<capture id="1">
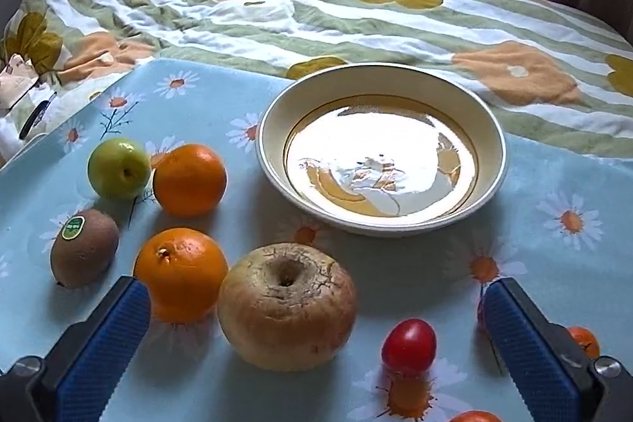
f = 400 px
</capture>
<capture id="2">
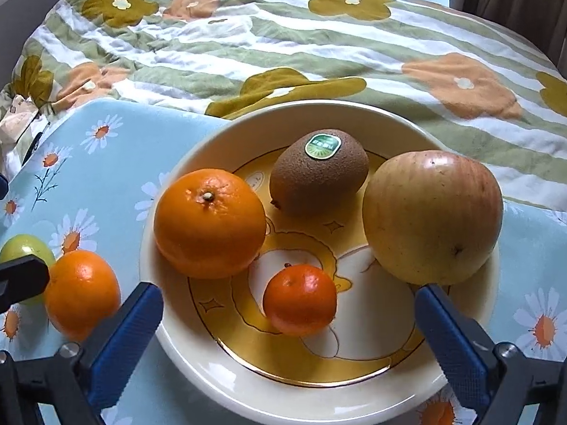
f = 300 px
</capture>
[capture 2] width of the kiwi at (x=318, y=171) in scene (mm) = 44
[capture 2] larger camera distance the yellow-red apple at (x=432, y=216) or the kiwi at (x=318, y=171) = kiwi
